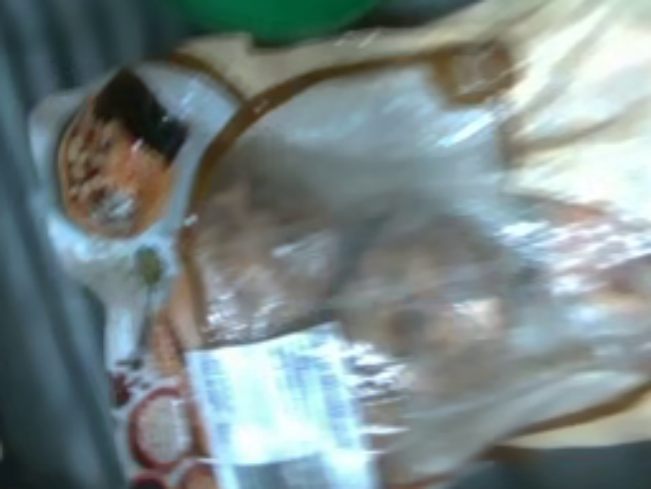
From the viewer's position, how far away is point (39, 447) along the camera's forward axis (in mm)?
239

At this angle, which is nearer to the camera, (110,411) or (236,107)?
(236,107)

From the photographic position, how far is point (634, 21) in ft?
0.700

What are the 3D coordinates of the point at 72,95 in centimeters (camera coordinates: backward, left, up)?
(-20.7, 6.4, 3.8)

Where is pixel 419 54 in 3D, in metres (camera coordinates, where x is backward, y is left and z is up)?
(-0.215, -0.025, 0.050)

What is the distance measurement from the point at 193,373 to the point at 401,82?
9.3cm

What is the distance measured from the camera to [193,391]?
0.713 feet

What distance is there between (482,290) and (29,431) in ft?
0.437

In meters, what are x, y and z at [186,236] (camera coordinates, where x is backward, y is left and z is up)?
(-0.213, 0.036, 0.002)

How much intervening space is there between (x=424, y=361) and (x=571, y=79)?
8.4cm

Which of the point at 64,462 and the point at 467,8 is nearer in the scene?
the point at 467,8

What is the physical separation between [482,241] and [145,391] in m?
0.097

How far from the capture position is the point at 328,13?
14.2 cm

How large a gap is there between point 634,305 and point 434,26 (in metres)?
0.093

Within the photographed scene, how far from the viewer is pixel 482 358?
0.222 metres

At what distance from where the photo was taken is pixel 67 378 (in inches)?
9.41

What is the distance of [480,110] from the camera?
215mm

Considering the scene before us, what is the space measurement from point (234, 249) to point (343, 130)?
0.139 feet

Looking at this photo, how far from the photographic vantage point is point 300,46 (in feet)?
0.700

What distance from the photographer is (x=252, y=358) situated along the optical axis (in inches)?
8.48
